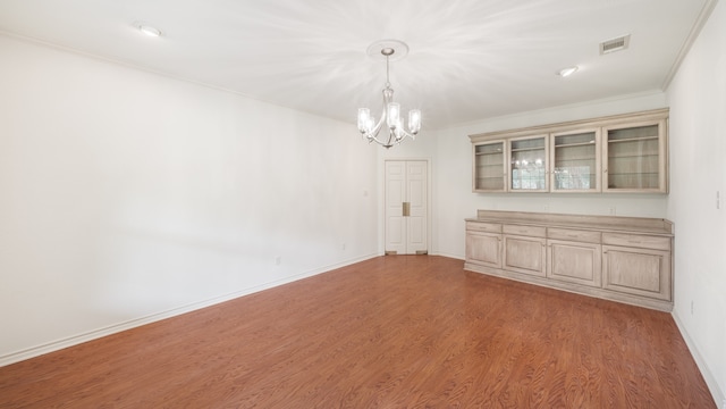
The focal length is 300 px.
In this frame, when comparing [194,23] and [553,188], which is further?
[553,188]

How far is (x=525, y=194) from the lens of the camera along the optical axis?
5.11 metres

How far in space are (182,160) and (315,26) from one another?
2.25 meters

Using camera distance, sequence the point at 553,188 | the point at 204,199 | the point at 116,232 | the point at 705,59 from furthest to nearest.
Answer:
the point at 553,188
the point at 204,199
the point at 116,232
the point at 705,59

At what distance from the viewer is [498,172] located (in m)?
5.30

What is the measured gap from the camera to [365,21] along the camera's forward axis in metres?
2.31

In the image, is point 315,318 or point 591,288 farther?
point 591,288

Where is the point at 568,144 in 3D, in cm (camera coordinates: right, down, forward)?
(312, -90, 451)

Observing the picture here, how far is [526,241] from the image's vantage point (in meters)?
4.54

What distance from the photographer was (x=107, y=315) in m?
2.97

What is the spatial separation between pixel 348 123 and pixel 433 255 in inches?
129

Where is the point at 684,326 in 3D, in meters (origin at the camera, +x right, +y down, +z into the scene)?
(3.11, 1.18, 2.88)

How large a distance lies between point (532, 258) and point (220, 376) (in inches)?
169

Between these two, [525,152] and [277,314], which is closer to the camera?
[277,314]

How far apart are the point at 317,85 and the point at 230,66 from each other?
988mm

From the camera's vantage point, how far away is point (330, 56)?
2.90 m

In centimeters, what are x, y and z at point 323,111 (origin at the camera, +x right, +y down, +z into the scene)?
(-64, -152, 488)

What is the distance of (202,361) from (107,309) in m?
1.30

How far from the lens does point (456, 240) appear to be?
6.14 metres

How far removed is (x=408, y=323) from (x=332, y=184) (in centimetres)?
289

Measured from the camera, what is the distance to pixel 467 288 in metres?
4.30

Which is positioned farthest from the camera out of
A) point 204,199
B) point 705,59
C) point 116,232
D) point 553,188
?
point 553,188

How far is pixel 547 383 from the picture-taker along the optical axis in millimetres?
2193
